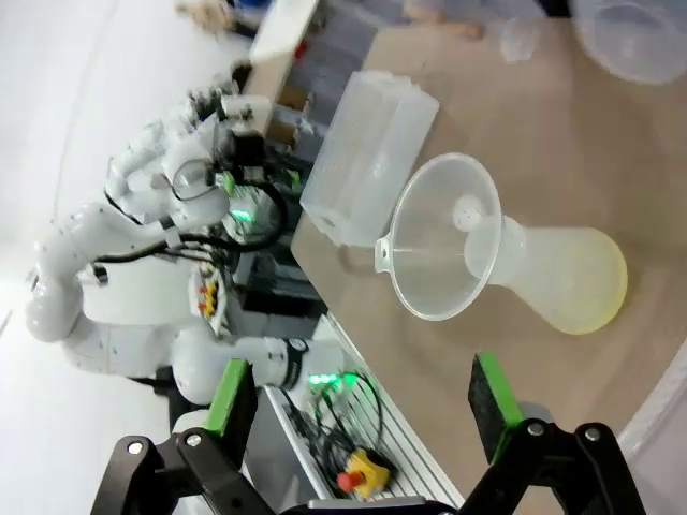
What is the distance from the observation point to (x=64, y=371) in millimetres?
2624

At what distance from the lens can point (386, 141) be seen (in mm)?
569

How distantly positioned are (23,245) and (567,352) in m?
4.990

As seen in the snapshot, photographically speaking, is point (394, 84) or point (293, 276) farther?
point (293, 276)

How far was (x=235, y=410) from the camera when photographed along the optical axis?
11.4 cm

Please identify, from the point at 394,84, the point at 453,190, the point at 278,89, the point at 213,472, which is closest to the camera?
the point at 213,472

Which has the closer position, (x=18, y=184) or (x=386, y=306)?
(x=386, y=306)

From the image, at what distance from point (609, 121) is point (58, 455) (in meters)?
3.415

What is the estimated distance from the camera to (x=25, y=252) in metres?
3.330

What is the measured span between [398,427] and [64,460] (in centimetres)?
286.4

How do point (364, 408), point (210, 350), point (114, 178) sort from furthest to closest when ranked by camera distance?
point (114, 178), point (364, 408), point (210, 350)

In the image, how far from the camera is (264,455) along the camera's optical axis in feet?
3.529

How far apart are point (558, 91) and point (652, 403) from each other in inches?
14.19

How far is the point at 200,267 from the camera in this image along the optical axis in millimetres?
2542

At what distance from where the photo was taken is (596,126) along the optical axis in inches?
13.53

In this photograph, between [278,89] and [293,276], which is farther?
[293,276]

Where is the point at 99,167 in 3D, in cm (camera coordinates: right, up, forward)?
(-264.9, 103.5, 353.2)

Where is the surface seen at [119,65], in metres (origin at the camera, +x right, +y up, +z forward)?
(-2.295, 2.014, 3.135)

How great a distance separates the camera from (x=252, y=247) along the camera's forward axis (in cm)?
78.3

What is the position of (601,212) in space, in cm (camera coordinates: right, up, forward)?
(25.9, 5.2, 33.3)

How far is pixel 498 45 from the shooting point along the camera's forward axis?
47.8cm

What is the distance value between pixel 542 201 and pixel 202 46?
408.0cm

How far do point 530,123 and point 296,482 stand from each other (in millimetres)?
936
